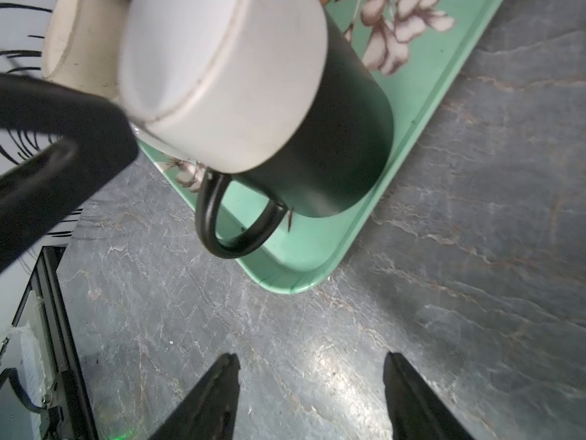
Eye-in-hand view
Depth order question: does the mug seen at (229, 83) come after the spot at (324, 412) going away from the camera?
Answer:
No
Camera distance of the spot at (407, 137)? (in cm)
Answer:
The depth is 12.9cm.
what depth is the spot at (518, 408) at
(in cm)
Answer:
The camera is 9.8cm from the spot at (518, 408).
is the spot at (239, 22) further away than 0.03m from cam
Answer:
Yes
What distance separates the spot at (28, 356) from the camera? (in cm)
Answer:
The depth is 40.5cm.
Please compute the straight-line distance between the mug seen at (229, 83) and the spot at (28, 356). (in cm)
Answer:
About 54.4cm, straight-line.
